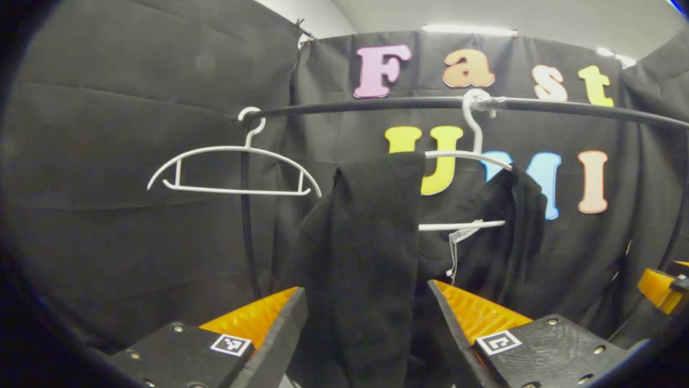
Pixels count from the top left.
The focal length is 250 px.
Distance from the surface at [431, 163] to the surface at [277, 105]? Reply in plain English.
The distance separating the surface at [277, 105] and the surface at [431, 163] is roughly 80.5 centimetres.
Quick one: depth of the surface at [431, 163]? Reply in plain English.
Looking through the camera, the surface at [431, 163] is about 88.2 centimetres away.
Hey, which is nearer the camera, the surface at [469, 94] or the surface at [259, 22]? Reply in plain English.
Between the surface at [259, 22] and the surface at [469, 94], the nearer to the camera turns out to be the surface at [469, 94].
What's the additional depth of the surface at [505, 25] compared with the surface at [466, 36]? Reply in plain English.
How much farther the surface at [505, 25] is than the surface at [466, 36] from the camera: 95.6 centimetres.
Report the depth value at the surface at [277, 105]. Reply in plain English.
The distance from the camera to the surface at [277, 105] comes out to 113.0 centimetres.
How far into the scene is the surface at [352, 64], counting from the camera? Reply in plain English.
Judging by eye, the surface at [352, 64] is 110.0 centimetres from the camera.
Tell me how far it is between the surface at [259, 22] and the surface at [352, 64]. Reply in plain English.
The surface at [259, 22] and the surface at [352, 64] are 61.6 centimetres apart.
